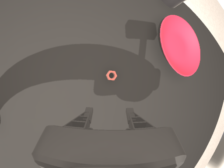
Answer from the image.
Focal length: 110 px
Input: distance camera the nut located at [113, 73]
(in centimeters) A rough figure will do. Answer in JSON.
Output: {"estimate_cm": 23}
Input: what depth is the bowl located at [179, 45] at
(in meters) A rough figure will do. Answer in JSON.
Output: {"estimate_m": 0.27}
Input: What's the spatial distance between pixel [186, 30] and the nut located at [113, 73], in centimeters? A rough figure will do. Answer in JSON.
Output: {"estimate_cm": 28}
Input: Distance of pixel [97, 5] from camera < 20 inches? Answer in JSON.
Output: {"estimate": true}
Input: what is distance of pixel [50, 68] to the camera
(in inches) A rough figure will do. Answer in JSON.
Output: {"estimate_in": 8}
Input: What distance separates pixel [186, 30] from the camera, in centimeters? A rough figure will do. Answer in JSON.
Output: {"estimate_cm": 26}
